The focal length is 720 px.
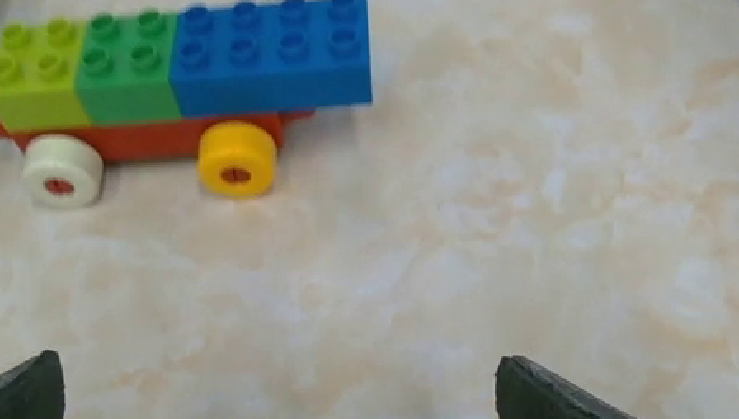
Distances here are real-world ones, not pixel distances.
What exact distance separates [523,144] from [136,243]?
143 mm

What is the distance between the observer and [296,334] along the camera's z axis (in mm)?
224

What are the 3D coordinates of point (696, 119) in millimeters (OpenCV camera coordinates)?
(115, -31, 268)

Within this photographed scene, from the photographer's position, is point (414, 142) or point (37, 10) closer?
point (414, 142)

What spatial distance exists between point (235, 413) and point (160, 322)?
0.042 meters

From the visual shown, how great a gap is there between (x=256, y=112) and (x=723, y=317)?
0.159 metres

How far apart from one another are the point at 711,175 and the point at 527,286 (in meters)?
0.078

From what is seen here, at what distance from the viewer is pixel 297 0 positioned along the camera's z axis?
238 mm

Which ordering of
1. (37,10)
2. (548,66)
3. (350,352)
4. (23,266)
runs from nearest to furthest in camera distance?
(350,352)
(23,266)
(548,66)
(37,10)

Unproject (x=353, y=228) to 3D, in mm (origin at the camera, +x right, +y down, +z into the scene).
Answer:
(-6, 7, 247)

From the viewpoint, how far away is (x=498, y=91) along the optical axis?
0.919 ft

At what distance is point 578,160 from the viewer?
26.0 centimetres

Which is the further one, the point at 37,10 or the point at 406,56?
the point at 37,10

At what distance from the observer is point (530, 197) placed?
0.252 metres

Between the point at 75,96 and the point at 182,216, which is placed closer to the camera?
the point at 75,96

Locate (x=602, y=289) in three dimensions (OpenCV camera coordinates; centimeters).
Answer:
(7.3, 2.6, 23.1)

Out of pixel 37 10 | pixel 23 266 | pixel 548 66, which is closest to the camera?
pixel 23 266

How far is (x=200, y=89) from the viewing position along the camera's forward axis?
229 millimetres

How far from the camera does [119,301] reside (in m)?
0.233

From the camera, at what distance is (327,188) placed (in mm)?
257

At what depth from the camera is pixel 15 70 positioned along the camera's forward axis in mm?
228

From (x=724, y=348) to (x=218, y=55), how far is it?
179mm
